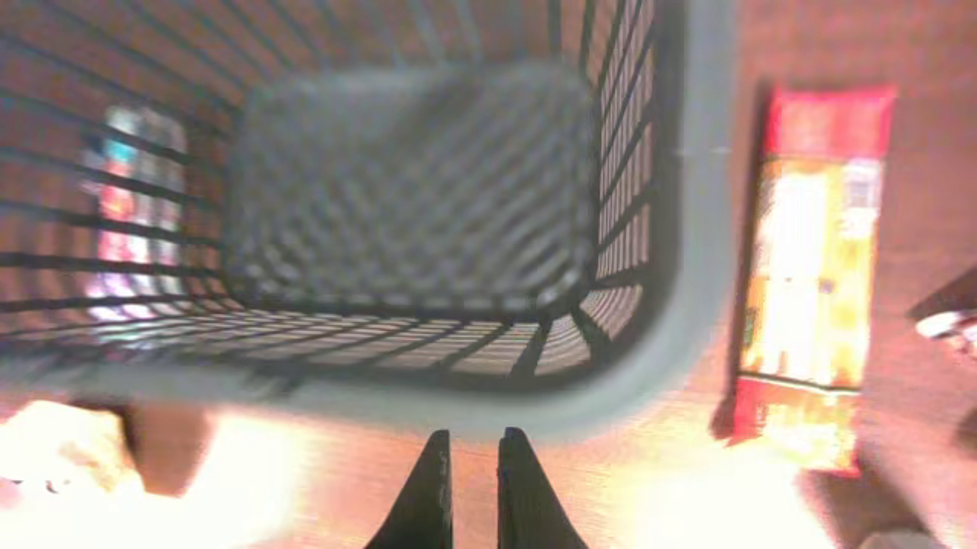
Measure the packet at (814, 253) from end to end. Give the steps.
Real span ≈ 29.3 cm
Opposite edges: (794, 458), (831, 92)
Span in the image = sqrt((831 - 794)^2 + (458 - 92)^2) = 368 px
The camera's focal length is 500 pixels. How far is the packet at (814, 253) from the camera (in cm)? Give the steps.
Depth = focal length * real span / span in the image = 500 * 29.3 / 368 = 39.8 cm
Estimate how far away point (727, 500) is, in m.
0.408
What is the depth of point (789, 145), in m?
0.398
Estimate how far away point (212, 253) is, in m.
0.471
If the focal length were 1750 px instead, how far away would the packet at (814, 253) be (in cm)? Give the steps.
Depth = focal length * real span / span in the image = 1750 * 29.3 / 368 = 139.3 cm
